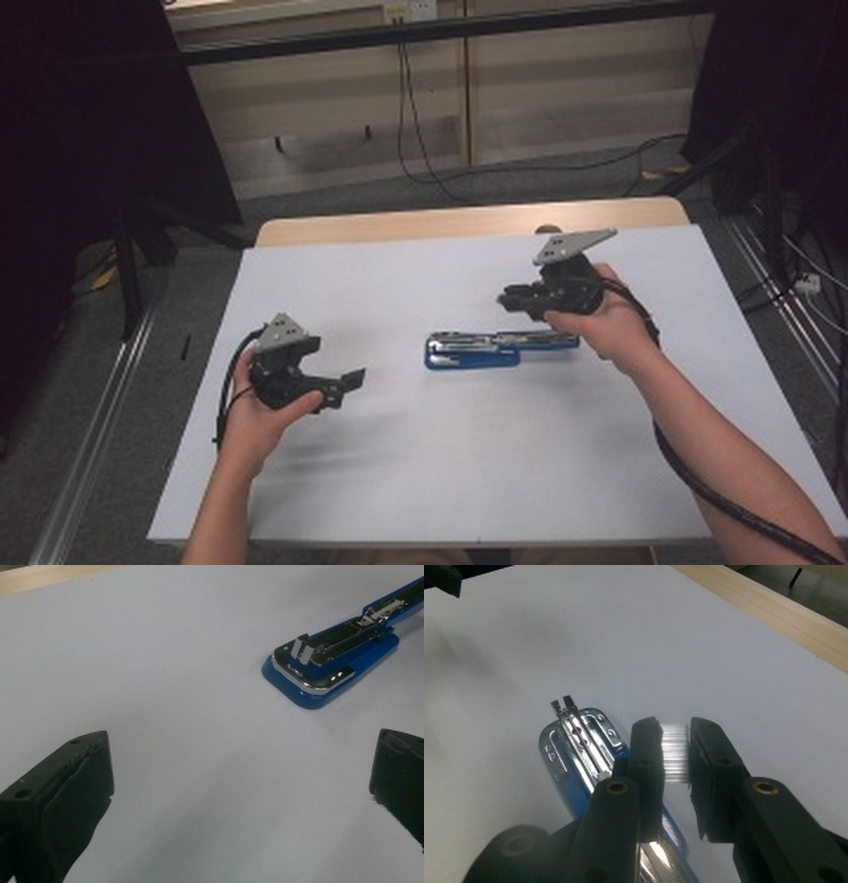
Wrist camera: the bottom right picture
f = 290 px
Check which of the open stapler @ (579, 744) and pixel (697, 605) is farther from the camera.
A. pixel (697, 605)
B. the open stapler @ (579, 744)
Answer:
A
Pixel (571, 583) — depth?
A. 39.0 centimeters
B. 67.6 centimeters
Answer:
A
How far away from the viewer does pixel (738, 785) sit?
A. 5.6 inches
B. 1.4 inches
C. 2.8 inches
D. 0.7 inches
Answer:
C
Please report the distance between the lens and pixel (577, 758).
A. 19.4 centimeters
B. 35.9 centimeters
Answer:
A
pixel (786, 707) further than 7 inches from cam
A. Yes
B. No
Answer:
A
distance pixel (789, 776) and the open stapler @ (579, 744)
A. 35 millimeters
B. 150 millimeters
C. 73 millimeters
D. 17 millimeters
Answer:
B
